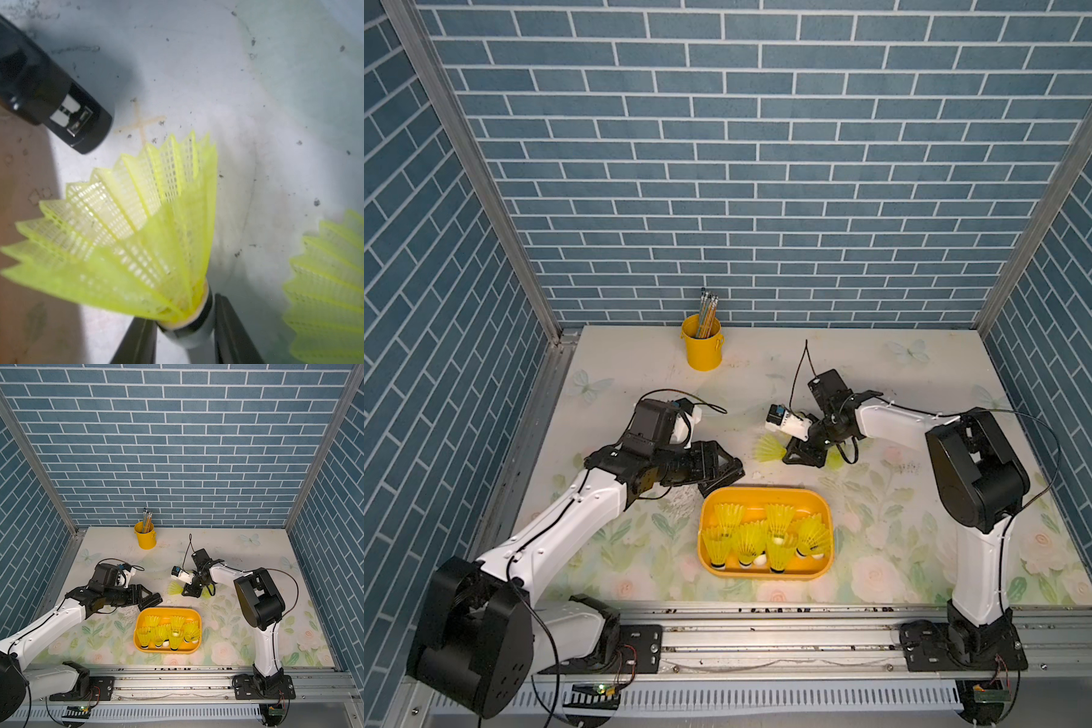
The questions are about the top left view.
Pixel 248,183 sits one hundred twelve millimetres from the camera.
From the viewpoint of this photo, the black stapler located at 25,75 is eighty-six millimetres away.
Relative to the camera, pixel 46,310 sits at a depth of one hundred thirteen millimetres.
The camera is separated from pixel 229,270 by one hundred six millimetres.
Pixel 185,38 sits one hundred twenty-eight millimetres from the camera.
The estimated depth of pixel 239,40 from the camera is one hundred twenty-four millimetres.
